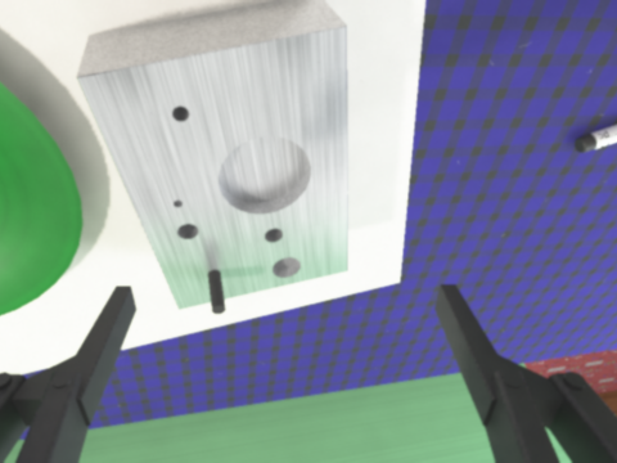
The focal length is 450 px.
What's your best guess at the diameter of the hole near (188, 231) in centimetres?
approximately 1.1 centimetres
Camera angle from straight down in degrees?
approximately 45 degrees
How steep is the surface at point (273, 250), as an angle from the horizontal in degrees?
approximately 0 degrees
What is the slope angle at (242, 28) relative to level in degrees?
approximately 90 degrees
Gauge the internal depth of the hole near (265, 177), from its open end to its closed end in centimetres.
approximately 1.0 centimetres
